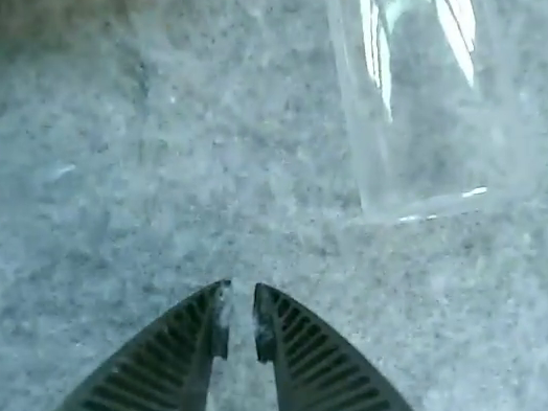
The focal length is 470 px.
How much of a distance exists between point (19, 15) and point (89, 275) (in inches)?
3.29

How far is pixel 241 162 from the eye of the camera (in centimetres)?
14.1

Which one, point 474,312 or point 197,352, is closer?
point 197,352

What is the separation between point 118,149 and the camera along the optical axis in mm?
141

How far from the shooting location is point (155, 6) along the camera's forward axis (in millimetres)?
148

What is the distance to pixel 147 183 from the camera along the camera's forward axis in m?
0.14

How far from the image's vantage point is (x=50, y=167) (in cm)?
14.0

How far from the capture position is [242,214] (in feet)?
0.46

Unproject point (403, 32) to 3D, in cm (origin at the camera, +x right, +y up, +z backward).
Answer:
(4.0, 5.4, -14.8)

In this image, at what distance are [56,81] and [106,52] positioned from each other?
0.67 inches

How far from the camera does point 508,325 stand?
0.14m

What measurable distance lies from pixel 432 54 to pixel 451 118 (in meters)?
0.02

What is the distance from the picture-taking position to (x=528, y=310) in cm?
13.7

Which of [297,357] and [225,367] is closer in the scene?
[297,357]

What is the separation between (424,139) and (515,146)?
0.091ft

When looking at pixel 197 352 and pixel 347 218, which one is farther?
pixel 347 218

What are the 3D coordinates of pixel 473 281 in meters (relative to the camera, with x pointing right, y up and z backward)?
(0.058, -0.022, -0.138)

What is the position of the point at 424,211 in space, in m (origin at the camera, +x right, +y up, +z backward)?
(0.045, -0.002, -0.141)

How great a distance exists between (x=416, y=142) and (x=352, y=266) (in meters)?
0.04

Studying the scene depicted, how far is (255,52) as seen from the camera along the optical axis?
0.479 feet

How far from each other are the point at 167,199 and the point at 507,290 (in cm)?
10.3
